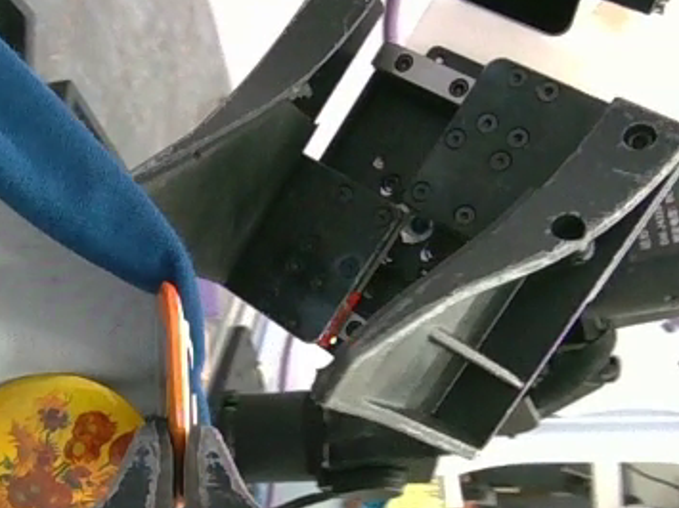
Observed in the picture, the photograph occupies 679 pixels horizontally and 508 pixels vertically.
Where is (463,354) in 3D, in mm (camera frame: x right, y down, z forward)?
(30, 26, 216)

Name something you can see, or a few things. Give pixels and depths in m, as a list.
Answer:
- brooch (37, 459): 0.161 m

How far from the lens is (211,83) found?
0.661 metres

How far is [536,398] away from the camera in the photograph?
0.379 m

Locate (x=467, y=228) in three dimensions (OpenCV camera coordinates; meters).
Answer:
(0.035, -0.007, 0.250)

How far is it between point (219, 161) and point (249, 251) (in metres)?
0.047

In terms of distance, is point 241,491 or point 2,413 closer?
point 241,491

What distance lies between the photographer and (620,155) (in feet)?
0.746

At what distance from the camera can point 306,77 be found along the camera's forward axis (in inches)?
9.61

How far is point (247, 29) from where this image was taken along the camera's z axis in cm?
72.6

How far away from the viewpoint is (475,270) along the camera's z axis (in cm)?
19.8

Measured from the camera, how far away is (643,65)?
0.719 metres

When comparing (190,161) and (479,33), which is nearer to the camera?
(190,161)

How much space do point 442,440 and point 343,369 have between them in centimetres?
5.8

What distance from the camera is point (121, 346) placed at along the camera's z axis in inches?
6.83

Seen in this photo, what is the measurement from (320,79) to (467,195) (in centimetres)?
5.6

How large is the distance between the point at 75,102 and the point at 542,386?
24.5 centimetres

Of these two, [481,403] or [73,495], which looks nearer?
[73,495]
